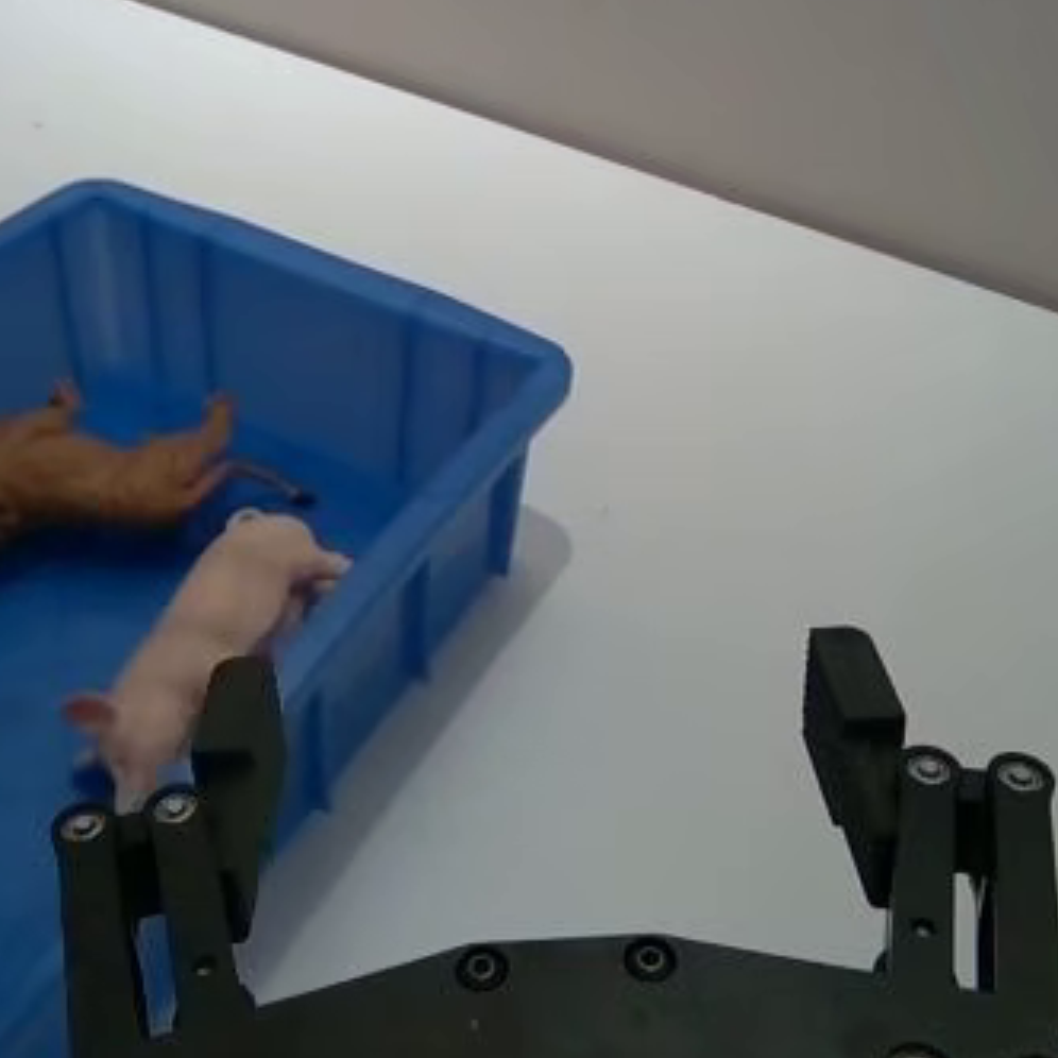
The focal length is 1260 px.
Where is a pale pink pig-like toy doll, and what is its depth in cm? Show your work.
Location: (246, 594)
Endpoints: (100, 756), (304, 524)
Size in pixels = √((304 - 100)² + (756 - 524)²) = 309 px
Real size ≈ 8.2 cm
Depth = focal length · real size / size in pixels = 1260 · 8.2 / 309 = 33.4 cm
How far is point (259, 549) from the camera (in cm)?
34.1
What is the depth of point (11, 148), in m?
0.562
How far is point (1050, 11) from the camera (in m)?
0.483
